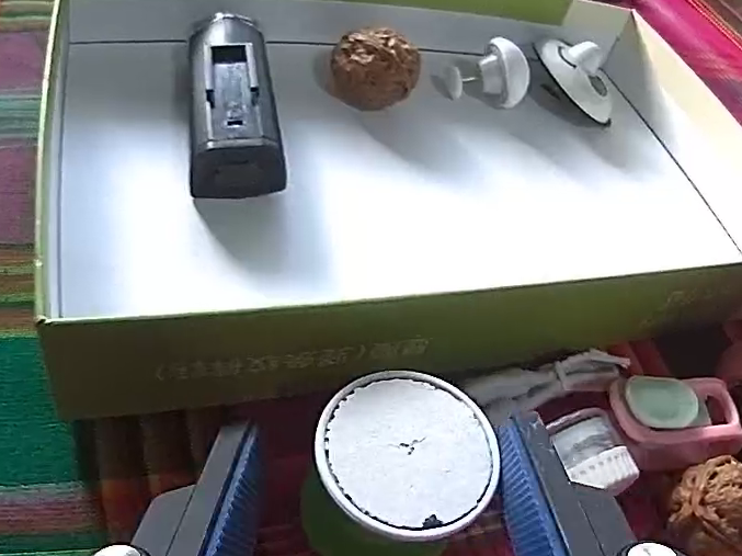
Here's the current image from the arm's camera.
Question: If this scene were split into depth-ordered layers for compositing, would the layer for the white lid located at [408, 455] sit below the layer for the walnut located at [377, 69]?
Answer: no

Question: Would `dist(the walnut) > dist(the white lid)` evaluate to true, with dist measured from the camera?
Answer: yes

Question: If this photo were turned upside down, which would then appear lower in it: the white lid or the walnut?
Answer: the walnut

